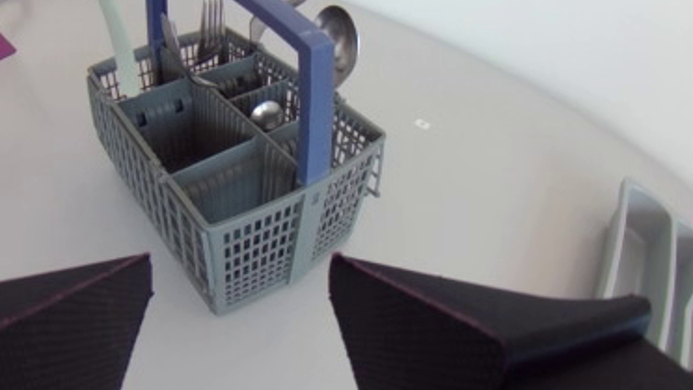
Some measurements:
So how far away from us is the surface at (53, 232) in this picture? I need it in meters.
0.319 m
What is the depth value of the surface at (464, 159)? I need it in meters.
0.494 m
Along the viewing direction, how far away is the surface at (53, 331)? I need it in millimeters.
56 mm
